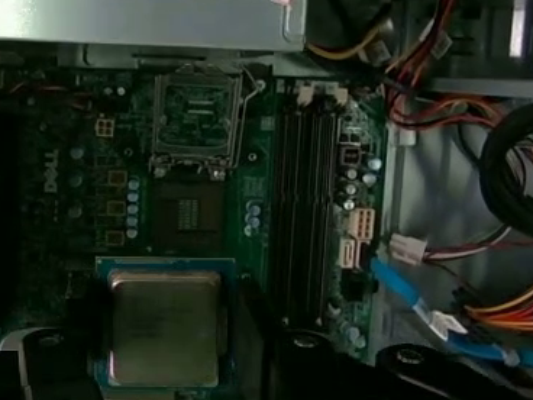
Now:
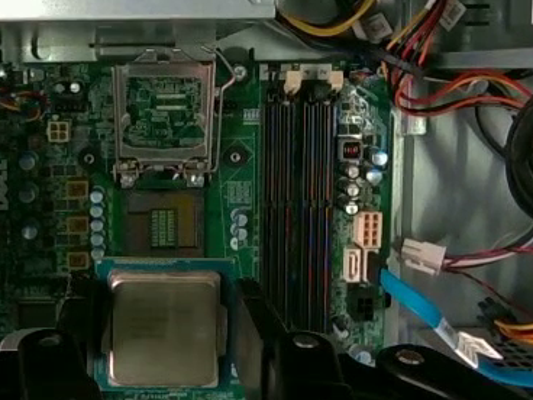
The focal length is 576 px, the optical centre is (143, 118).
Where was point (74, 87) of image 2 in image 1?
[120, 91]
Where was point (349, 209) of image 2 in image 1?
[347, 205]
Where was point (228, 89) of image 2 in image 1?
[250, 99]
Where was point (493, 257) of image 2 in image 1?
[466, 251]
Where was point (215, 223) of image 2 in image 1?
[232, 212]
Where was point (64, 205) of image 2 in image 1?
[104, 190]
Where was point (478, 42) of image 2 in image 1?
[463, 69]
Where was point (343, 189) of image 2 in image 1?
[343, 188]
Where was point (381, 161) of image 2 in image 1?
[376, 166]
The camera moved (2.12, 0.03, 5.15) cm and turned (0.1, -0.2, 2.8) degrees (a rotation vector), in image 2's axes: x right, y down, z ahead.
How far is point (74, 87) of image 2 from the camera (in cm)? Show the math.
Match in image 1: (120, 91)
Lens distortion: small
Without the rotation = (120, 91) rotated by (-0.1, 0.2, -2.8) degrees = (121, 93)
Disparity in x = 121 - 74 = 47 px
Pixels from centre = 121 - 143 = -22 px
Depth = (focal length × move right - pixels from centre × move ahead) / disparity = (576 × 2.12 - (-22) × 5.15) / 47 = (1221.12 - (-113.3)) / 47 = 1334.42 / 47 = 28.4 cm
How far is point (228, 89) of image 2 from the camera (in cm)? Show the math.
Match in image 1: (250, 99)
Lens distortion: small
Without the rotation = (250, 99) rotated by (-0.1, 0.2, -2.8) degrees = (251, 95)
Disparity in x = 251 - 228 = 23 px
Pixels from centre = 251 - 143 = 108 px
Depth = (focal length × move right - pixels from centre × move ahead) / disparity = (576 × 2.12 - 108 × 5.15) / 23 = (1221.12 - 556.2) / 23 = 664.92 / 23 = 28.9 cm
